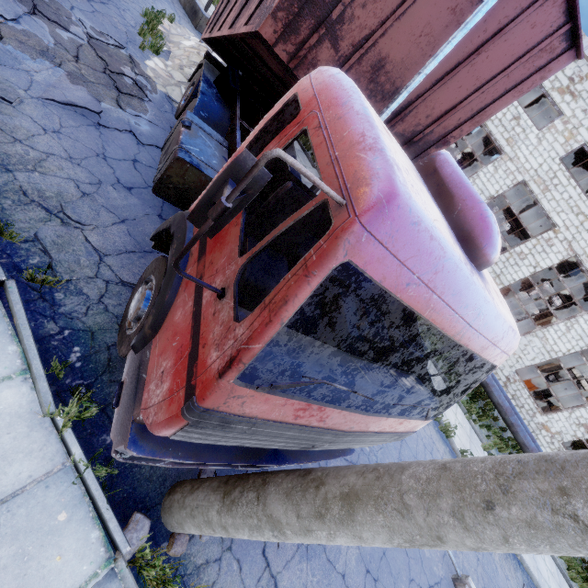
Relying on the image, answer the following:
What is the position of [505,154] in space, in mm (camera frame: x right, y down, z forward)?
(10923, -7179, 15164)

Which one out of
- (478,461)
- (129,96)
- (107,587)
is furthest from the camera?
(129,96)

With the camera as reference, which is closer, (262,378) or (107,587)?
(262,378)

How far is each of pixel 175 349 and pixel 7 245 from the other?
2.92 m

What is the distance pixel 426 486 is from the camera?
1746 mm

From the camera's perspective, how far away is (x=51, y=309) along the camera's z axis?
134 inches

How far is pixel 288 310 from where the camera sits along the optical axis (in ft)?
4.74

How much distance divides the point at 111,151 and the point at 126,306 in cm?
318

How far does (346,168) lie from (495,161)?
18429 millimetres

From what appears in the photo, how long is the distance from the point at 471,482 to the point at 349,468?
856mm

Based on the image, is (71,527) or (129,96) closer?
(71,527)

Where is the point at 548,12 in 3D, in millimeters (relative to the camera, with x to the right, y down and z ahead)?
(2920, -3236, 3379)

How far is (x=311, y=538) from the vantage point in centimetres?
212

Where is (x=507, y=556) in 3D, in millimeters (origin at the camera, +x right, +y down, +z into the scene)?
(6465, 7939, 8898)

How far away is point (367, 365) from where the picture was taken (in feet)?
9.36

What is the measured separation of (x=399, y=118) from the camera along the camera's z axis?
4.27 metres

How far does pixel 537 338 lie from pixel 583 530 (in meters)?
18.9

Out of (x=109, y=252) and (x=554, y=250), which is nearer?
(x=109, y=252)

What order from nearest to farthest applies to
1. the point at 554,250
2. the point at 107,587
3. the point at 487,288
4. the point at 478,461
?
the point at 478,461 → the point at 487,288 → the point at 107,587 → the point at 554,250

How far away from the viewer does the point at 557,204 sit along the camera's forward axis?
47.6ft

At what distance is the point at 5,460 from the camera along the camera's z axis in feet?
8.54

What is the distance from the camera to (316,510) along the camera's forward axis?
211 centimetres

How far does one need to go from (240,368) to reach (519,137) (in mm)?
19423
